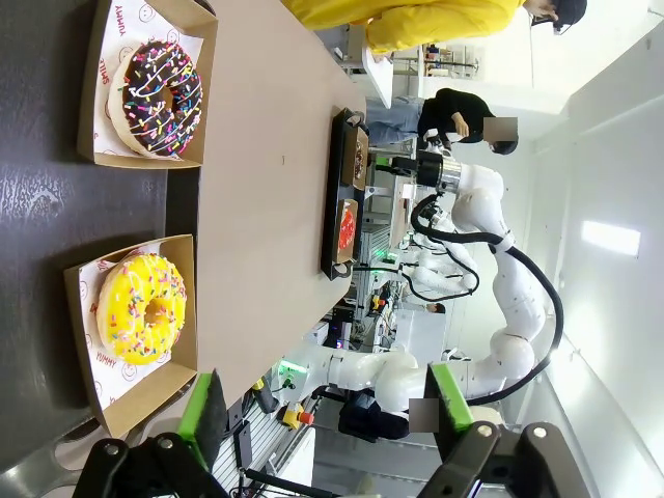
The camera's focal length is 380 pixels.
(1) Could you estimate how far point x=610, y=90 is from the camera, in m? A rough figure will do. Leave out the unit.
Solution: 2.26
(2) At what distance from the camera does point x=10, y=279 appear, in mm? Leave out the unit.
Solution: 177
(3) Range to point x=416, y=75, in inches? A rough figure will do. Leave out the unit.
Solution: 139
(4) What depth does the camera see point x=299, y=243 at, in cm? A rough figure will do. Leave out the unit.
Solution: 69
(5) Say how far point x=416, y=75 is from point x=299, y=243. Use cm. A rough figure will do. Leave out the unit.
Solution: 352
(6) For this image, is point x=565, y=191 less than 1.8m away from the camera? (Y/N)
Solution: N.
